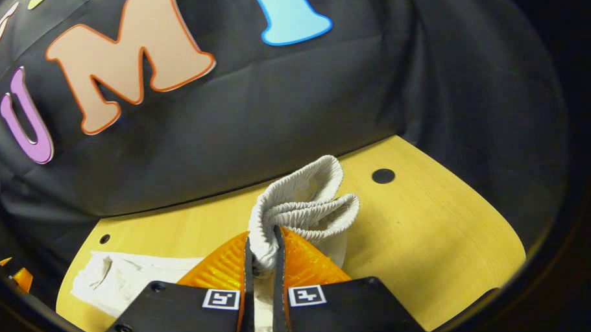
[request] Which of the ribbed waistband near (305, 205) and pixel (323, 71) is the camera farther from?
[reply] pixel (323, 71)
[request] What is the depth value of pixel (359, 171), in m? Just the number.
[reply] 0.505
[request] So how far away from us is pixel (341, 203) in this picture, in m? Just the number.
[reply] 0.194
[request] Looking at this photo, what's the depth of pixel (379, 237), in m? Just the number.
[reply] 0.323
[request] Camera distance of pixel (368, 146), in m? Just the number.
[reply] 0.589
